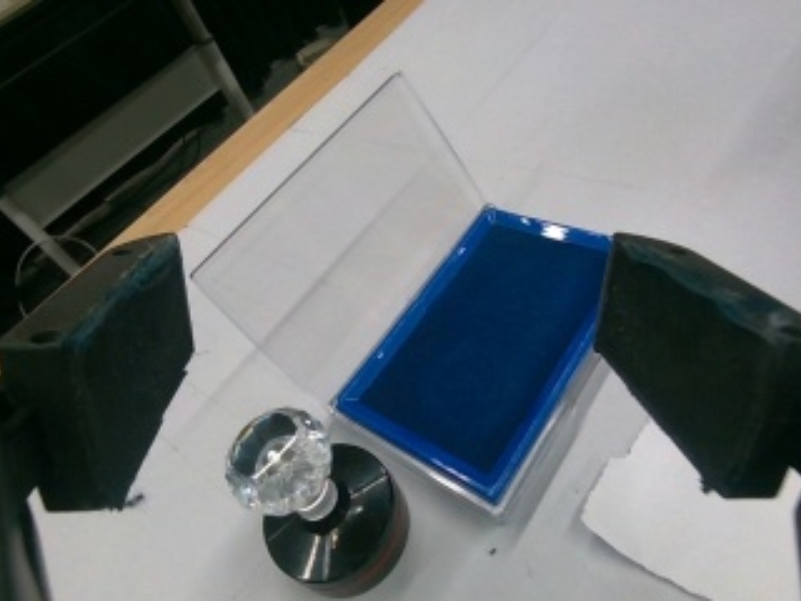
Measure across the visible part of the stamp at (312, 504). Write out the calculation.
True size ≈ 5.0 cm
Edges: (268, 549), (365, 451)
Size in pixels = √((365 - 268)² + (549 - 451)²) = 138 px
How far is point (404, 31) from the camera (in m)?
0.495
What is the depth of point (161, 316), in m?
0.092
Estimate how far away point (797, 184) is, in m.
0.250
